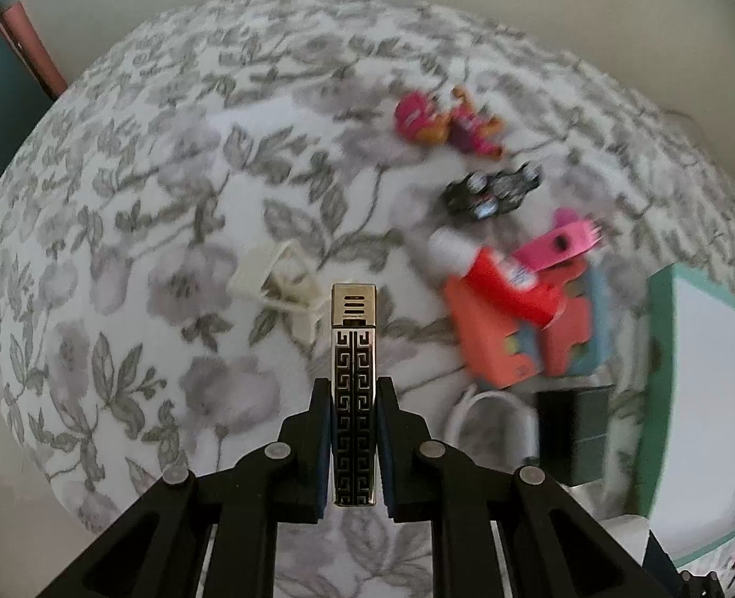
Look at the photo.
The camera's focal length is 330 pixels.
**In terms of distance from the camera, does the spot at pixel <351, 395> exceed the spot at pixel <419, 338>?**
no

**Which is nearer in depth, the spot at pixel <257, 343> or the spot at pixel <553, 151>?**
spot at pixel <257, 343>

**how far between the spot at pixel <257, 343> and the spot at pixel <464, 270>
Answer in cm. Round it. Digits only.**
12

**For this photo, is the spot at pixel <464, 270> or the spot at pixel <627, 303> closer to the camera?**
spot at pixel <464, 270>

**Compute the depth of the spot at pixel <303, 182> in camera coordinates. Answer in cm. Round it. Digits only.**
21

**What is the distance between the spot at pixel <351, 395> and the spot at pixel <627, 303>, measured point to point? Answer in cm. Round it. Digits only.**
21

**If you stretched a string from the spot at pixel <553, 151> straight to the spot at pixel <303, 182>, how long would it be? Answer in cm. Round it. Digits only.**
20

